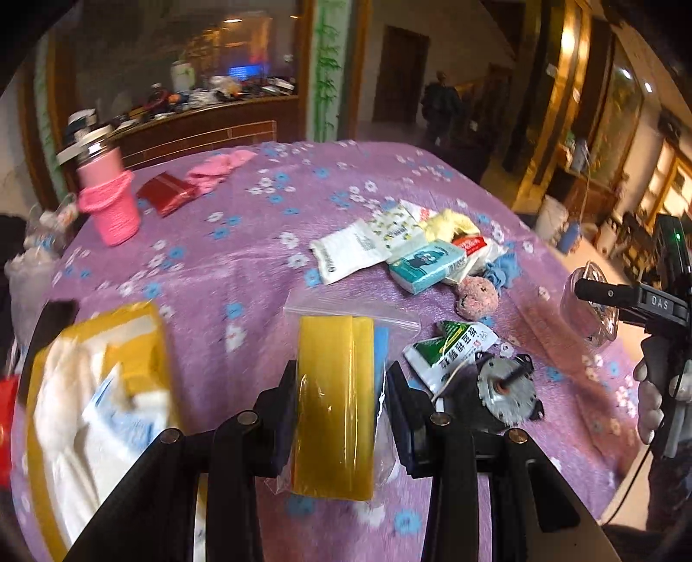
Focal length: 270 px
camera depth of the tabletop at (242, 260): 11.4in
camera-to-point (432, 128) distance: 104.5in
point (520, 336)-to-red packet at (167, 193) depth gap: 4.3in
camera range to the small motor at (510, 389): 6.2in
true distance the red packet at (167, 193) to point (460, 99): 128.0in
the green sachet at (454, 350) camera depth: 8.3in
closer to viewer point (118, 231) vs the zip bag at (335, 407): the zip bag at (335, 407)
